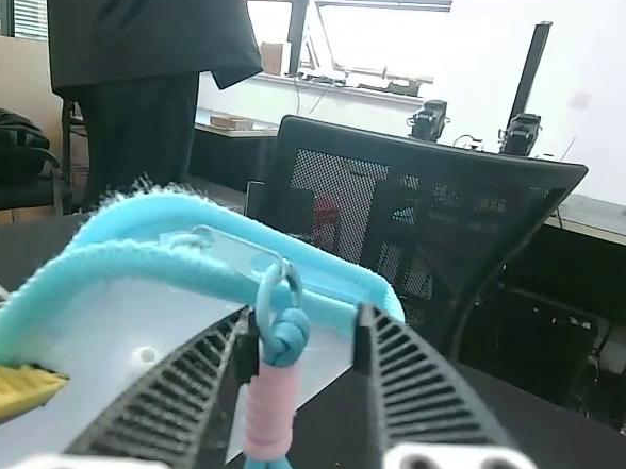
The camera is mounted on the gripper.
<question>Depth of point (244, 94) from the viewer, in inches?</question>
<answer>approximately 118.3 in</answer>
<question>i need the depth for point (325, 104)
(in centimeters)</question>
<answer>approximately 286.6 cm</answer>
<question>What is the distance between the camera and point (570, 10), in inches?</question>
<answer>approximately 80.6 in</answer>
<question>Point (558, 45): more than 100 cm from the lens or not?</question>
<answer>yes</answer>
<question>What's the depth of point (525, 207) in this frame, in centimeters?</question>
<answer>approximately 65.4 cm</answer>
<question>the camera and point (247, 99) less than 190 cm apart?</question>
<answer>no</answer>
